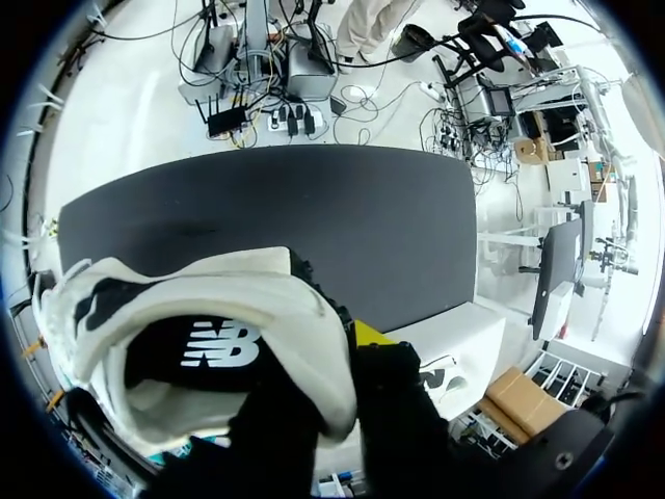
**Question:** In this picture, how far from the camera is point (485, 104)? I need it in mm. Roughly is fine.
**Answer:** The camera is separated from point (485, 104) by 1067 mm.

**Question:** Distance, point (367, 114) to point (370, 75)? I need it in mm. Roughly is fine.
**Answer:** The Euclidean distance from point (367, 114) to point (370, 75) measures 355 mm.

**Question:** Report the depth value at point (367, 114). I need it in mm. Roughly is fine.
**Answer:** From where the picture was taken, point (367, 114) is about 1181 mm away.

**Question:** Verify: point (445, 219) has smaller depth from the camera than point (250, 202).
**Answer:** nope

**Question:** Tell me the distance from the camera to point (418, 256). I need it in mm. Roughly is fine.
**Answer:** Point (418, 256) appears at a camera distance of 463 mm.

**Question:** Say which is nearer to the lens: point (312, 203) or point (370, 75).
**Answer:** Of point (370, 75) and point (312, 203), the one nearer the lens is point (312, 203).

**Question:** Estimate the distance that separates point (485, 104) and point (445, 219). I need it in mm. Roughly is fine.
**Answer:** Point (485, 104) and point (445, 219) are 1391 mm apart.

